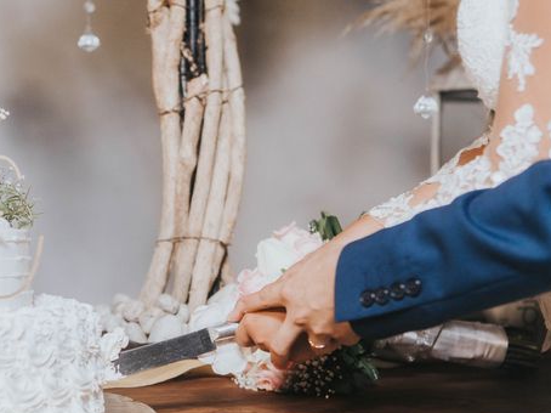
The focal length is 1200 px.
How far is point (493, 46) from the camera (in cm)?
93.8
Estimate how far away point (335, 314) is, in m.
0.897
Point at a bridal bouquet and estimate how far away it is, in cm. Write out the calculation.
Position in the image: (259, 362)
Endpoints: (259, 243), (305, 391)
Apparent size = √((305 - 259)² + (391 - 243)²) = 155 px
Real size ≈ 14.6 cm
Distance = focal length × real size / apparent size = 1200 × 14.6 / 155 = 113.0 cm
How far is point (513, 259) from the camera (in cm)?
82.4
